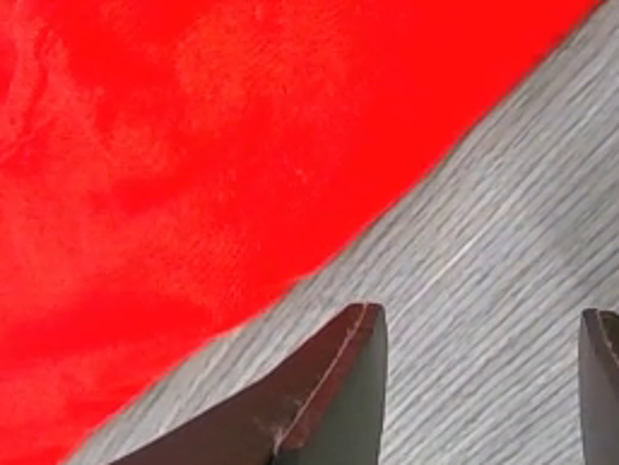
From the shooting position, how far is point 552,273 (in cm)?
18.7

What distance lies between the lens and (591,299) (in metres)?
0.182

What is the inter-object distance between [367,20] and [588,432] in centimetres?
10.8

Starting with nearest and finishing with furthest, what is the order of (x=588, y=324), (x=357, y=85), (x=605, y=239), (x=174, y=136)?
1. (x=588, y=324)
2. (x=605, y=239)
3. (x=357, y=85)
4. (x=174, y=136)

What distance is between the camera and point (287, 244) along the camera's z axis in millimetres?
238

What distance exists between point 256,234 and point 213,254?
18 millimetres

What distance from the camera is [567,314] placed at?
187 mm

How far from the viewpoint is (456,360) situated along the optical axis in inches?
8.32

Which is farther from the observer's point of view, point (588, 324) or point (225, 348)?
point (225, 348)

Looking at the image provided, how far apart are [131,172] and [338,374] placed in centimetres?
17.4

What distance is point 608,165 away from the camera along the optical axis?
173 millimetres

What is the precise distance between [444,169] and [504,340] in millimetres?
39

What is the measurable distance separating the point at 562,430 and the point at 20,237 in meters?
0.205

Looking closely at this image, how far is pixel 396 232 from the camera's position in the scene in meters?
0.218

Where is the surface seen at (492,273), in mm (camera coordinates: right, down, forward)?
(39, 9, 199)

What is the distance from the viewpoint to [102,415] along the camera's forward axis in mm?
331

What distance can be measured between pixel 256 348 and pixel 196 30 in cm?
8.6

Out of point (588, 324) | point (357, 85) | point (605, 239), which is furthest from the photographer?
point (357, 85)

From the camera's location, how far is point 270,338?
260mm

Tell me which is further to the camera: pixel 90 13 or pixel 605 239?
pixel 90 13

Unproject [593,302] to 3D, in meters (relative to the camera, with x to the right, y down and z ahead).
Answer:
(0.056, 0.014, 0.181)

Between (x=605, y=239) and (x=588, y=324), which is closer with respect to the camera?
(x=588, y=324)

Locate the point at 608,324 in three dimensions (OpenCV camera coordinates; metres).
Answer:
(0.042, 0.013, 0.130)
